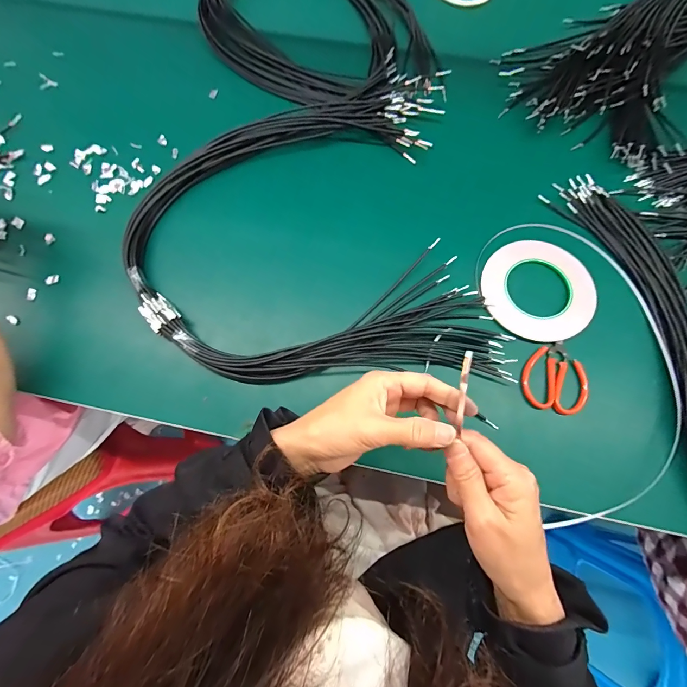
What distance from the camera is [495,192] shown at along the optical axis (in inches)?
18.57

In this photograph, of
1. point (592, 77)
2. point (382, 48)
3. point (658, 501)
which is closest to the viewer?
point (658, 501)

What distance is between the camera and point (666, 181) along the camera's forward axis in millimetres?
463

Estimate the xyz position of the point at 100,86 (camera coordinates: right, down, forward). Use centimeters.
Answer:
(-38.2, -40.3, 55.1)

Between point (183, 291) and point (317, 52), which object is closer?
point (183, 291)

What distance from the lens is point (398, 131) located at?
0.484 meters

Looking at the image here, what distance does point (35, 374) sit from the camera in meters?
0.435

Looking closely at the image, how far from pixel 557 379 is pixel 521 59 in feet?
1.560

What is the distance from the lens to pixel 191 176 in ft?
1.517

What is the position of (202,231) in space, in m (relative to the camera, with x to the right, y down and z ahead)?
(-0.186, -0.146, 0.461)

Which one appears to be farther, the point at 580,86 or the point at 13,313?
the point at 580,86

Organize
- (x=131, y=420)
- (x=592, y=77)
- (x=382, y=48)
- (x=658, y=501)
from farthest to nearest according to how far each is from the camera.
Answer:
(x=131, y=420) → (x=382, y=48) → (x=592, y=77) → (x=658, y=501)

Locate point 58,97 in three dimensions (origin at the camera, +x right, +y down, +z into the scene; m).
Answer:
(-0.432, -0.373, 0.533)

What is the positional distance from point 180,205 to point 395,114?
1.048 ft

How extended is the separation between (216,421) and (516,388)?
1.148ft

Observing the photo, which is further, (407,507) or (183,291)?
(407,507)

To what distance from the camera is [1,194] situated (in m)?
0.478

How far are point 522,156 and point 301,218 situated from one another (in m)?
0.320

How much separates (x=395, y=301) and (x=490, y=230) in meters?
0.162

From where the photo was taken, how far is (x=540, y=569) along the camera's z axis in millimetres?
236

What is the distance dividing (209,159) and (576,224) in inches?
19.19

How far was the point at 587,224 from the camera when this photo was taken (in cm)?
45.2

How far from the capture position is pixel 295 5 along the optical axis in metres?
0.576
